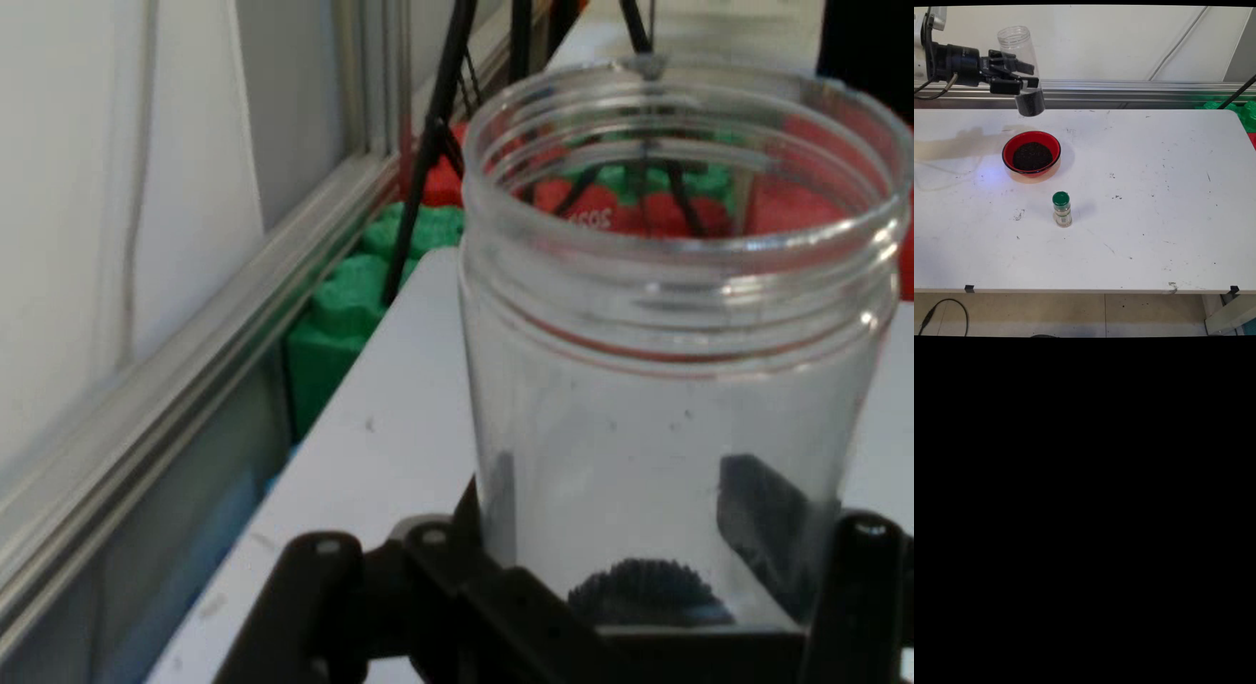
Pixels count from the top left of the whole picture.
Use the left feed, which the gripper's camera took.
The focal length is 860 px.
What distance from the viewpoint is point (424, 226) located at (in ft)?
3.426

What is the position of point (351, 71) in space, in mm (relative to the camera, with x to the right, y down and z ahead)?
(-133, -338, 1084)

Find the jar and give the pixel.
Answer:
[651, 593]

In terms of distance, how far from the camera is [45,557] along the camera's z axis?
555 mm

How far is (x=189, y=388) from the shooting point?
0.707 metres

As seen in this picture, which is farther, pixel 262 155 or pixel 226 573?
pixel 262 155

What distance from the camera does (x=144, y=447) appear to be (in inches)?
25.73

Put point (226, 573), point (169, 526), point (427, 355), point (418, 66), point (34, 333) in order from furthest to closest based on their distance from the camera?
point (418, 66) > point (169, 526) > point (427, 355) > point (34, 333) > point (226, 573)

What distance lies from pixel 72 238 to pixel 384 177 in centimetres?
50.7

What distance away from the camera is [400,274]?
88.1 centimetres

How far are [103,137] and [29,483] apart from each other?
27.4 centimetres

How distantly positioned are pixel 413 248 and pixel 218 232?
9.04 inches

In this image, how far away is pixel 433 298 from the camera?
31.59 inches

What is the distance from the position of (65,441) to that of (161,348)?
0.428 feet

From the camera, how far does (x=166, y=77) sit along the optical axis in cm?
74.5

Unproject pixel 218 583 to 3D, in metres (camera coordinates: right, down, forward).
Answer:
(-0.142, 0.145, 0.519)

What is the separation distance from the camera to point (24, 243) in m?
0.625

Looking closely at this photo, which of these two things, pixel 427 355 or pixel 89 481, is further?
pixel 427 355
